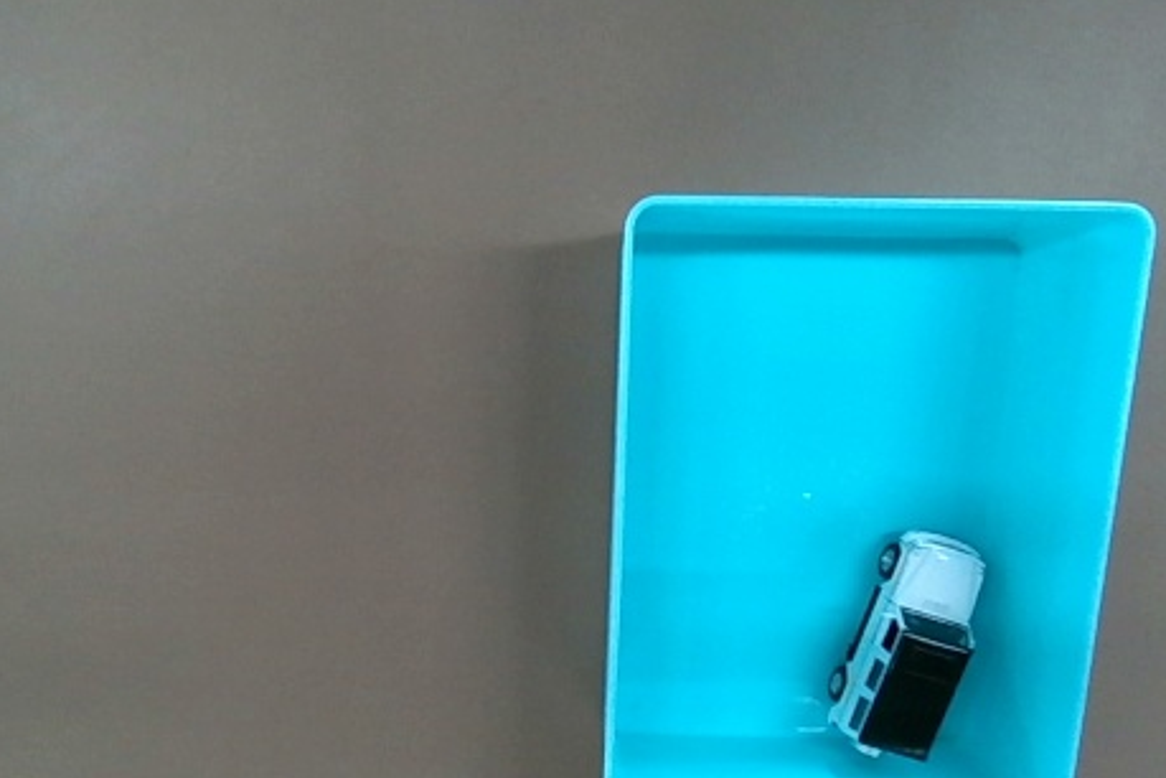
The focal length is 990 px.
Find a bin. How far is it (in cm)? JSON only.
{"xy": [778, 392], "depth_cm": 56.0}
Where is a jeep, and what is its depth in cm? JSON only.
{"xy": [908, 647], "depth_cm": 54.5}
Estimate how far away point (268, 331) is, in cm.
55.5
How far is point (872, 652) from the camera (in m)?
0.56
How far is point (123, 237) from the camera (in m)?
0.55
